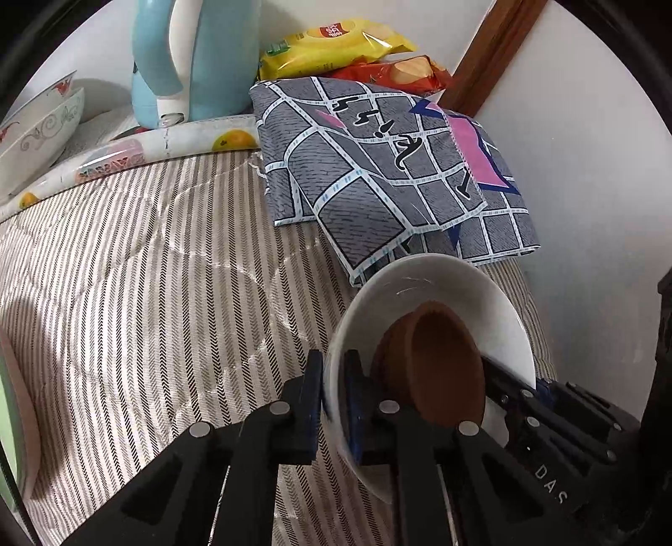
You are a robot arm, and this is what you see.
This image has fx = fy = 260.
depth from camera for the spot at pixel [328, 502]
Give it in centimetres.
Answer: 11
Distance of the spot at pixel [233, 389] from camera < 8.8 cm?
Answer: No
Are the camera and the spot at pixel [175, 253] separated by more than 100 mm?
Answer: Yes
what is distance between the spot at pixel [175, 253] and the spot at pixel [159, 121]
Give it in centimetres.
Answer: 14
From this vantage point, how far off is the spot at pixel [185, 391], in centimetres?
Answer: 12
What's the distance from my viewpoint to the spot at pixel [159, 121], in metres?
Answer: 0.16
